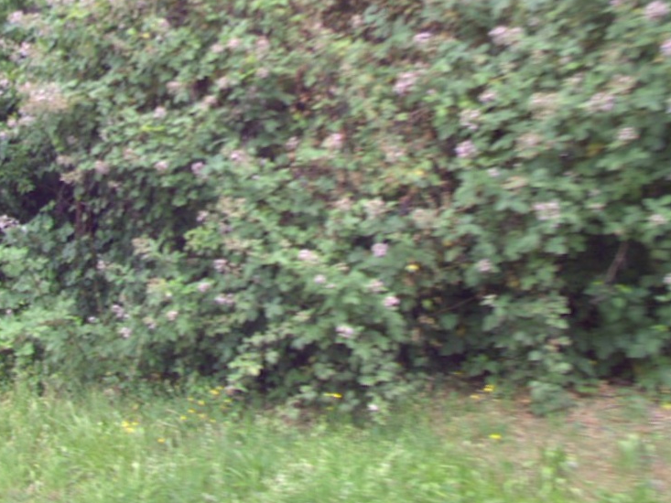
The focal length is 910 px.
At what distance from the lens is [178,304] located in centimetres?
619

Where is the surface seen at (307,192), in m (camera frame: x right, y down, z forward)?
(-0.20, -0.37, 6.08)

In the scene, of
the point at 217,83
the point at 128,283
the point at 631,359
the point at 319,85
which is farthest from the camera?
the point at 128,283

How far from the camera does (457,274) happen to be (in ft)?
18.6

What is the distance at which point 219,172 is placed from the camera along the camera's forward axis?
608 centimetres

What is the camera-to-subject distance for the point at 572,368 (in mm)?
5216

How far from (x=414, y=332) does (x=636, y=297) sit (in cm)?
129

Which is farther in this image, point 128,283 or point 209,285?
point 128,283

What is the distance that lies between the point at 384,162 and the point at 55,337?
7.91 feet

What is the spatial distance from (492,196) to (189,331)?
2067mm

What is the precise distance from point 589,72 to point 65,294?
13.4 feet

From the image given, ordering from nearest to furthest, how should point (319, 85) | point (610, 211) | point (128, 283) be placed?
point (610, 211)
point (319, 85)
point (128, 283)

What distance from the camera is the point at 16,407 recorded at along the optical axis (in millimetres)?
6524

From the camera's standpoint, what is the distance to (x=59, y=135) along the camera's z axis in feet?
23.1

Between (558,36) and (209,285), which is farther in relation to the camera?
(209,285)

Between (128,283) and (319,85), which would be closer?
(319,85)

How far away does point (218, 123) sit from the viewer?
5.89m

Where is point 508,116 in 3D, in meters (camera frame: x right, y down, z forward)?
(0.96, -0.75, 5.65)

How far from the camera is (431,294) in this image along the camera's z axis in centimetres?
569

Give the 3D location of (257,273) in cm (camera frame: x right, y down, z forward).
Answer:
(-50, 14, 577)

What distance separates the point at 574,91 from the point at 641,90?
677 mm

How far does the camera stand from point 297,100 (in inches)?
247

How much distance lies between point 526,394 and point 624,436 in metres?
0.57
